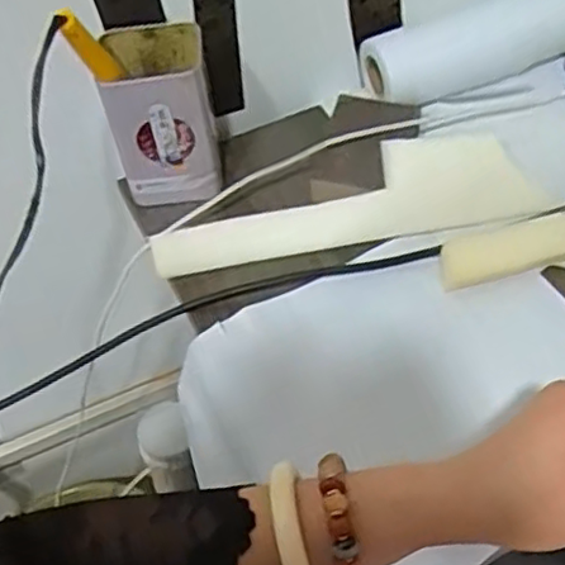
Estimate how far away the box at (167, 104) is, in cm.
57.5
